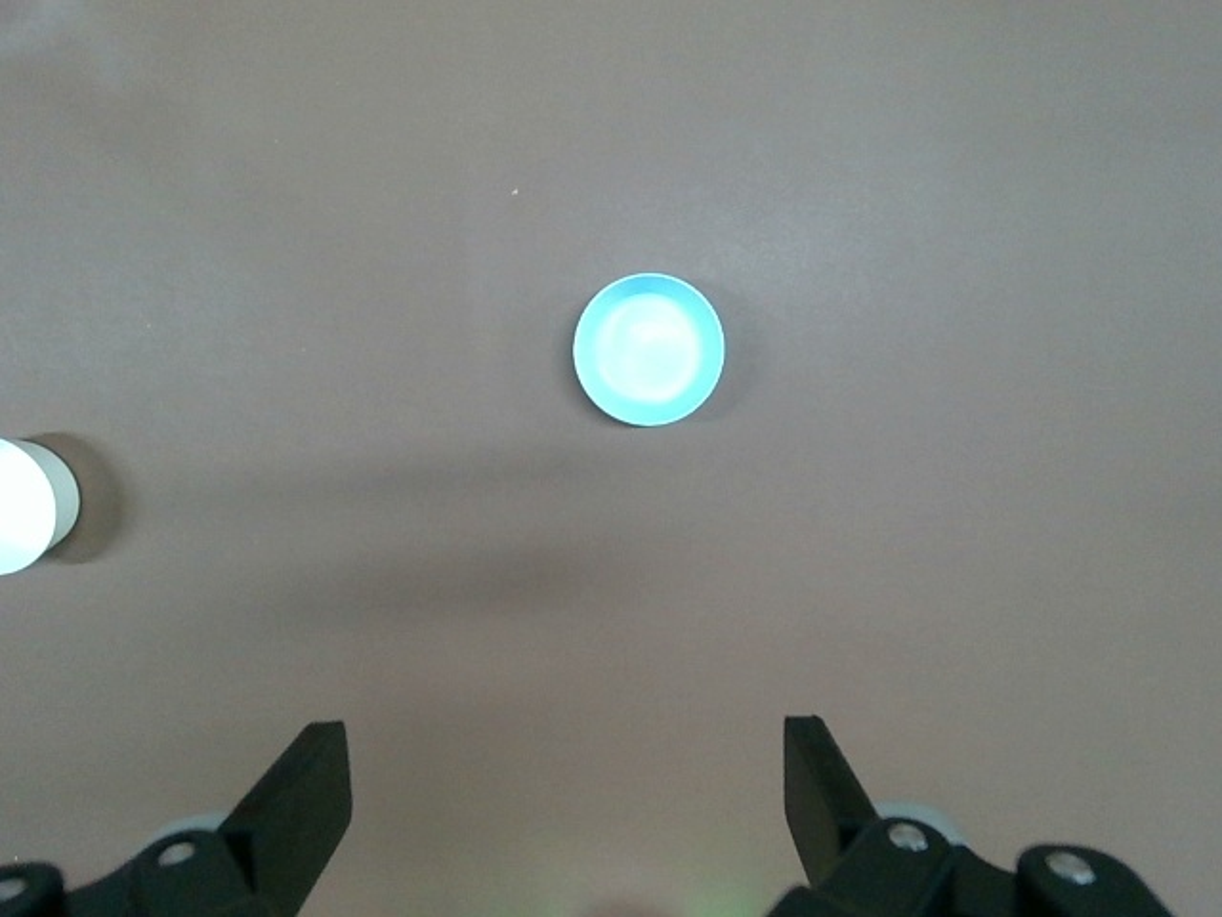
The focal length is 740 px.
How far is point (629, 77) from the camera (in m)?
0.60
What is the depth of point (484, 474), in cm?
65.6
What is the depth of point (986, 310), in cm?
62.3
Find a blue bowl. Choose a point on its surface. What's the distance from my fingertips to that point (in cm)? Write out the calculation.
Where the fingertips would meet: at (567, 730), depth: about 16.4 cm
Blue bowl: at (646, 342), depth: about 62.7 cm
Ahead = object depth - fingertip depth = 62.7 - 16.4 = 46.3 cm
Right of the fingertips: about 3.7 cm
Down from the fingertips: about -16.0 cm
Distance = sqrt(ahead^2 + right^2 + down^2) = sqrt(46.3^2 + 3.7^2 + (-16.0)^2) = 49.1 cm
